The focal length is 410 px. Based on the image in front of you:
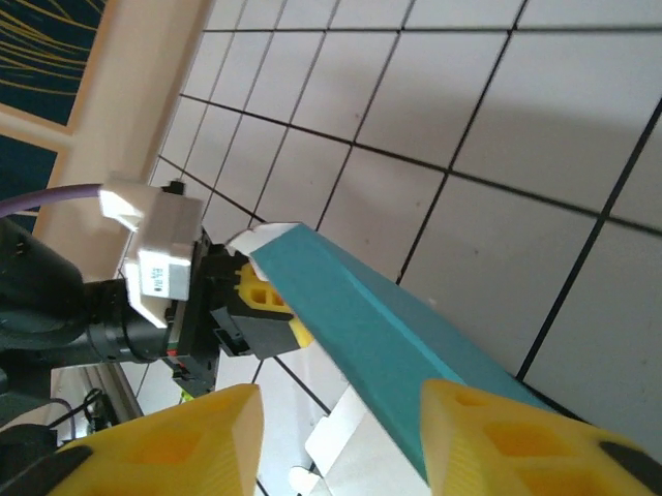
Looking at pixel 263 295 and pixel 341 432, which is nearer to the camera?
pixel 263 295

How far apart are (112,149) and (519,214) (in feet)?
2.214

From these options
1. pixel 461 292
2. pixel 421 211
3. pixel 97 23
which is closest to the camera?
pixel 461 292

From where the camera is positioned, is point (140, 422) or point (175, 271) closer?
point (140, 422)

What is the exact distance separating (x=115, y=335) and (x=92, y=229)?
560 millimetres

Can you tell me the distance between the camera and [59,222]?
684mm

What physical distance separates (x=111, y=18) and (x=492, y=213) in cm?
66.2

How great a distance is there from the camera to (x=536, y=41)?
25.5 centimetres

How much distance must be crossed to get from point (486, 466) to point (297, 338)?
0.661 feet

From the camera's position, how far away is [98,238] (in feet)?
2.396

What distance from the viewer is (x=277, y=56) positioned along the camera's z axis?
45.7 cm

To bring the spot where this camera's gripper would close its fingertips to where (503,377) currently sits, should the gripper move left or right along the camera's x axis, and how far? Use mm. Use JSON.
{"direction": "right", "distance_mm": 89}

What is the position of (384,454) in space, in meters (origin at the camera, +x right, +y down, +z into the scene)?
(0.036, 0.137, 0.275)

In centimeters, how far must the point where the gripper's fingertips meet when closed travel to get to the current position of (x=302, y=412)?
26.0

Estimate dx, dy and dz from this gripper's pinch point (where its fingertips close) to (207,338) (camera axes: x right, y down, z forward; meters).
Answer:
(-0.075, 0.016, 0.148)

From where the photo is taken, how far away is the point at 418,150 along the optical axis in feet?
0.992

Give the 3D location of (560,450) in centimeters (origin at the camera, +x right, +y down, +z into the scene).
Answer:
(3.5, 3.0, 6.1)

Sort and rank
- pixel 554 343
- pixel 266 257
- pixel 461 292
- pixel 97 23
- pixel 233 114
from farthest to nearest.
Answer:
pixel 97 23 > pixel 233 114 > pixel 461 292 > pixel 554 343 > pixel 266 257

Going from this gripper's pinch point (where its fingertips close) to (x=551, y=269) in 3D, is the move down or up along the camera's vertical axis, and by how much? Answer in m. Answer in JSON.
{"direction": "up", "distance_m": 0.025}

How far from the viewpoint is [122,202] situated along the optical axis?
8.17 inches

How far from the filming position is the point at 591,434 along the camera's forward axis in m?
0.064

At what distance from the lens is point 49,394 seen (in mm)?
272

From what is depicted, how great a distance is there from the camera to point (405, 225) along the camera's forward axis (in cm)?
29.8

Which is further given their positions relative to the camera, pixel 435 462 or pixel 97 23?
pixel 97 23

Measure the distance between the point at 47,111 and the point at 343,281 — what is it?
2.205 feet

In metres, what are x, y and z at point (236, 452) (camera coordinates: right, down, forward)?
(-0.017, 0.036, 0.073)

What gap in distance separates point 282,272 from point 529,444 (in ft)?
0.377
